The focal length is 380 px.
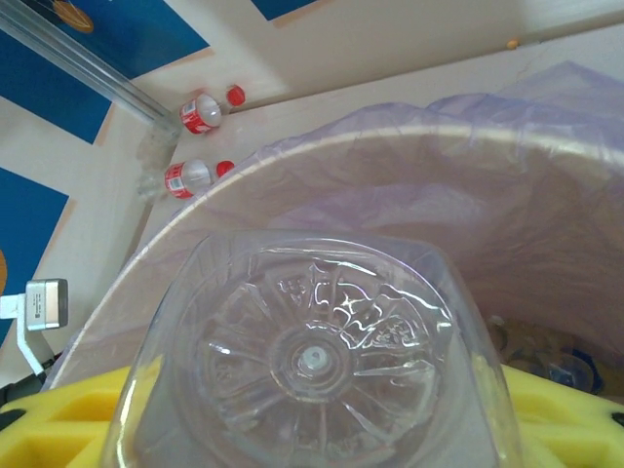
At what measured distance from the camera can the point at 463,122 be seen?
89 millimetres

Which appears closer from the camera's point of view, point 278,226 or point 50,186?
point 278,226

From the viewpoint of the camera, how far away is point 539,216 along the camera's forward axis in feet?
0.321

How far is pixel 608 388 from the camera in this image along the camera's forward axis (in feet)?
0.567

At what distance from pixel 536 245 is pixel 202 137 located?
729 mm

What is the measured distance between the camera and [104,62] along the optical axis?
708 mm

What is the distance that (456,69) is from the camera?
468 millimetres

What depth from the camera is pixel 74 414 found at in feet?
0.228

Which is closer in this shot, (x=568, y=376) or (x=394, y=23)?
(x=568, y=376)

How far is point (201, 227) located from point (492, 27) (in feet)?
1.481

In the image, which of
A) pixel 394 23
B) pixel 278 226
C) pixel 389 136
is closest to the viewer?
pixel 389 136

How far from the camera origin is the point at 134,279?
0.159 meters

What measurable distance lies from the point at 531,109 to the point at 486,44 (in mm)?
464

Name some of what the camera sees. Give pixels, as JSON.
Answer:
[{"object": "clear bottle", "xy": [310, 363]}]

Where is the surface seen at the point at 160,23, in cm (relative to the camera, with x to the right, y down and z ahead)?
(-22.6, -31.8, 57.4)

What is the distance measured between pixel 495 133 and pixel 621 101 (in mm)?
376

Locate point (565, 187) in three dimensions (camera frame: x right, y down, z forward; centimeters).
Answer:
(5.4, -1.0, 8.0)

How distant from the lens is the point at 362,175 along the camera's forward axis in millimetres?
122
